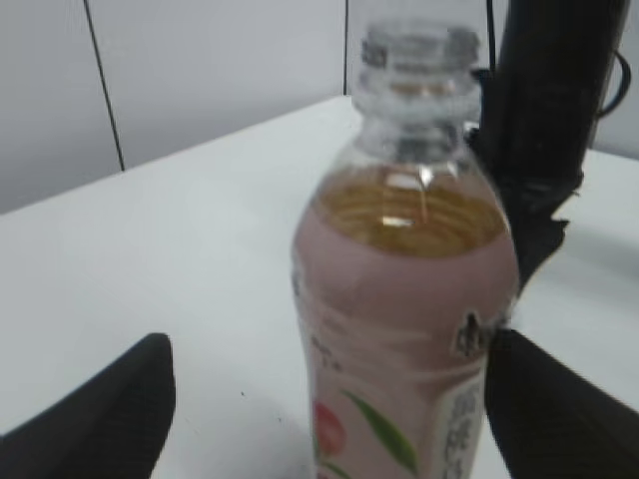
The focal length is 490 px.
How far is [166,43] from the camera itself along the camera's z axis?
0.617m

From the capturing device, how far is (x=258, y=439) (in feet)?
0.837

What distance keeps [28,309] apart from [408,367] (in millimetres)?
315

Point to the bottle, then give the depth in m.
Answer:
(328, 349), 0.127 m

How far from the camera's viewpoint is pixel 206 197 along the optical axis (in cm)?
49.7

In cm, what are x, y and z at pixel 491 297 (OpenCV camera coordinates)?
(3.9, 1.7, 11.3)

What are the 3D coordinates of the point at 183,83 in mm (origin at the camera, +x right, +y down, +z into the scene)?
(-181, -185, 653)

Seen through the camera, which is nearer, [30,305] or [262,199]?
[30,305]

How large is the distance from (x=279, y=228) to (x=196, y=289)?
4.15 inches

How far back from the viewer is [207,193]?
50.4 cm

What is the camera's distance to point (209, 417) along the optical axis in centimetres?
26.6

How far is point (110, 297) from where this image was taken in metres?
0.353

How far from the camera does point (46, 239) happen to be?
0.418 metres

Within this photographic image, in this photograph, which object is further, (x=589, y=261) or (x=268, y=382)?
(x=589, y=261)

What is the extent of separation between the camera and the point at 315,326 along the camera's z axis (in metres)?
0.129

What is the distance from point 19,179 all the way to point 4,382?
11.86 inches

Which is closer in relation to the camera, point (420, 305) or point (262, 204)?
point (420, 305)

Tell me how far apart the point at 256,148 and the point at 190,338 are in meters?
0.344
